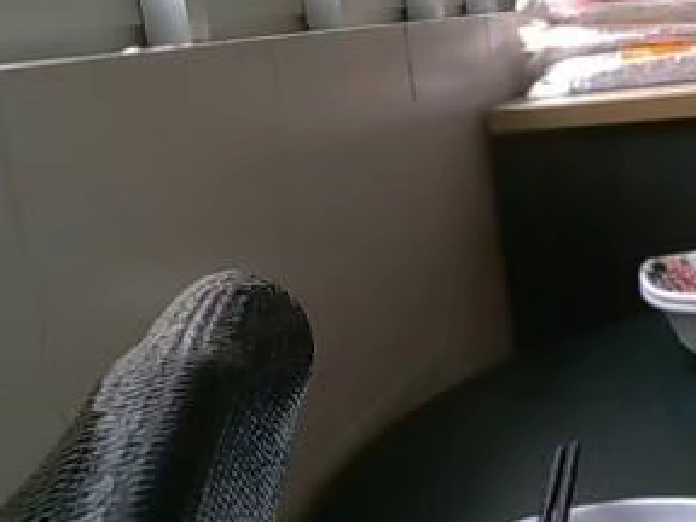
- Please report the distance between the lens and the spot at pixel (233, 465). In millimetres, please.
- 78 millimetres
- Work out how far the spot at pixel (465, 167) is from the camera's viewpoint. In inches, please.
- 32.0 inches
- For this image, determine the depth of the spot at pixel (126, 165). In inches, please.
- 16.7 inches
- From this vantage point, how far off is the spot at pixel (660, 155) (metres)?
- 0.819 metres
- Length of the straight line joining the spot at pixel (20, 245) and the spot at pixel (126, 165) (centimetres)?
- 6.7 centimetres
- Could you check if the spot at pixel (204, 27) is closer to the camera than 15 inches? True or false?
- false
